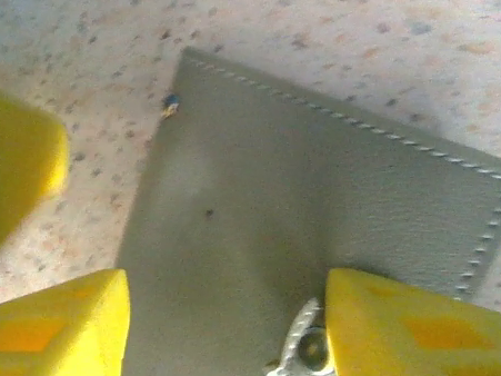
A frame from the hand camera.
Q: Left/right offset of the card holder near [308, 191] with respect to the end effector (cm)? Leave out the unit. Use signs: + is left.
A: -1.9
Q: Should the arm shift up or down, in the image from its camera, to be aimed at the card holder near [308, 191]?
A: up
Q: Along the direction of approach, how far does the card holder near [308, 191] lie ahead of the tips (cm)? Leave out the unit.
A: 1.5
